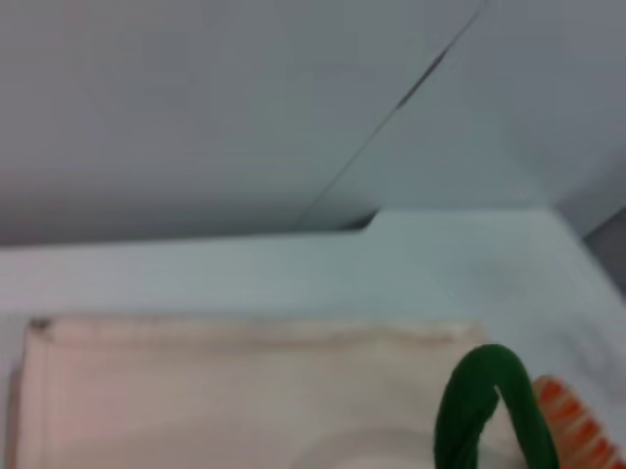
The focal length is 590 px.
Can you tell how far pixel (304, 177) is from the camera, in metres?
0.432 m
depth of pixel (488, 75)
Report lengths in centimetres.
42.9 cm
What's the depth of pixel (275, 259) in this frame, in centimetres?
41.8 cm
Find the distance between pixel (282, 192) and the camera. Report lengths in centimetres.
43.6 cm
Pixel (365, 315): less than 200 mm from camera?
no
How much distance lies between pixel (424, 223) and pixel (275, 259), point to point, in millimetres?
202 mm
